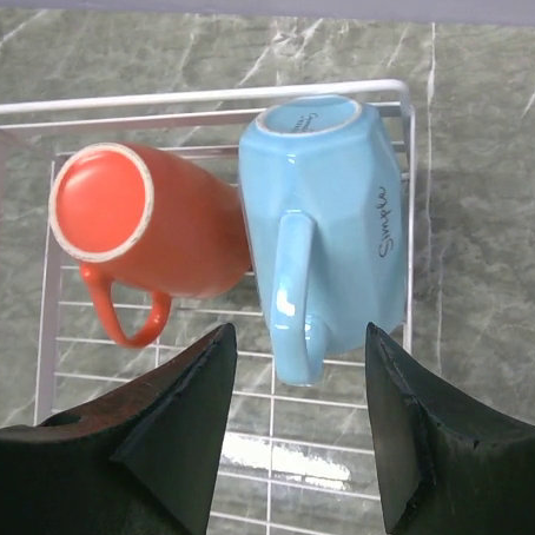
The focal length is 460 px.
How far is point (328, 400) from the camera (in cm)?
33.1
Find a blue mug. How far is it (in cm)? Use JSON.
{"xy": [319, 167], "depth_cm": 18.6}
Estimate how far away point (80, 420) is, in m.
0.08
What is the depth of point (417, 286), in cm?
32.2
